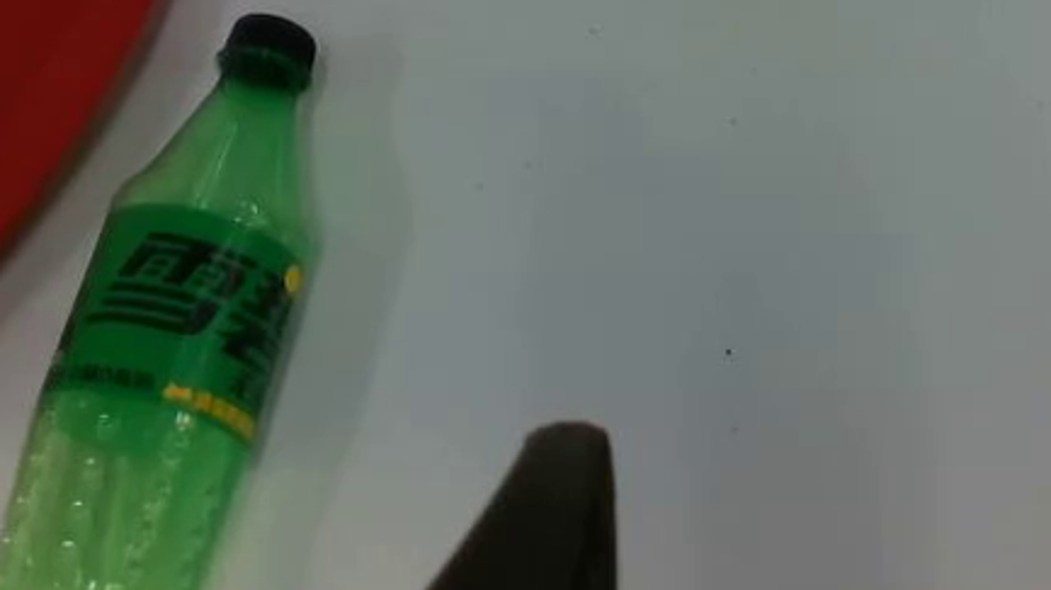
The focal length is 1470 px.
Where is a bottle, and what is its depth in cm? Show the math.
Location: (151, 411)
Edge pixels: (69, 322), (265, 395)
Apparent size = sqrt((265 - 69)^2 + (395 - 322)^2) = 209 px
Physical size ≈ 5.9 cm
Depth = focal length * physical size / apparent size = 1470 * 5.9 / 209 = 41.5 cm
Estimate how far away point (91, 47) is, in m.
0.526
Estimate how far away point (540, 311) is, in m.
0.492
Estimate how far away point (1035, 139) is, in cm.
52.6
